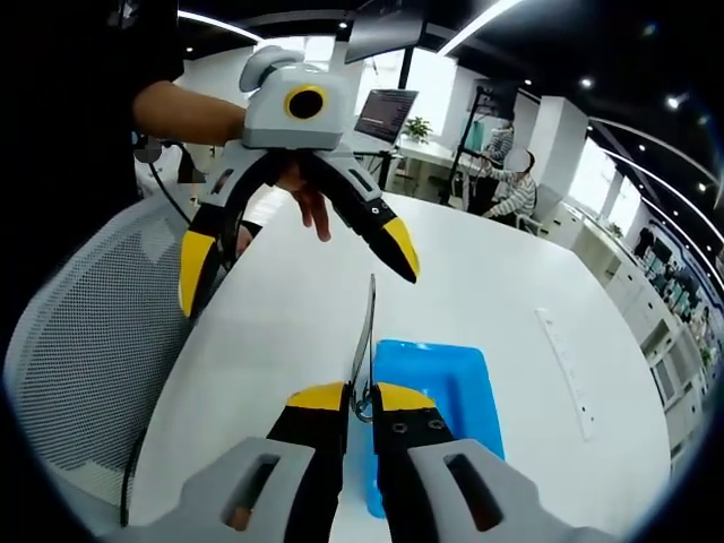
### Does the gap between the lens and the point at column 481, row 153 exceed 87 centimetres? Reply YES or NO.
YES

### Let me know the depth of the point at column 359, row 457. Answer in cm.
17.7 centimetres

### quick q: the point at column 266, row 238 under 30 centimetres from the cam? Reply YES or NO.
NO

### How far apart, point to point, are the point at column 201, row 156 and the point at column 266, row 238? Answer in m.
3.541 metres

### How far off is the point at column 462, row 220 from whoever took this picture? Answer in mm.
681 millimetres

